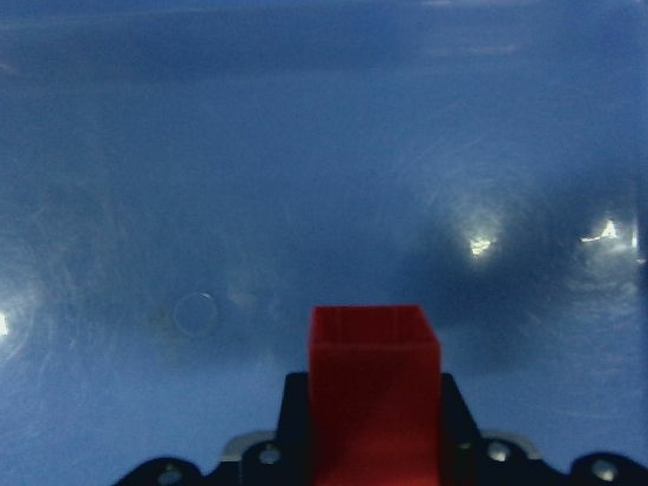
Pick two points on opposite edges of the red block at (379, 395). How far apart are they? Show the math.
Real size ≈ 3.2 cm
Edge pixels: (310, 395), (440, 395)
Size in the image = 440 - 310 = 130 px
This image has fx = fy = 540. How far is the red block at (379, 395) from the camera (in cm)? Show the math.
Distance = focal length · real size / size in the image = 540 · 3.2 / 130 = 13.3 cm
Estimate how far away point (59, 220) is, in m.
0.184
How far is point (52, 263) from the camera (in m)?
0.185
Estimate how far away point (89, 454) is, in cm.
19.1
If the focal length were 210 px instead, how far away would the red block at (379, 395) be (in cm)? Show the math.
Distance = focal length · real size / size in the image = 210 · 3.2 / 130 = 5.2 cm
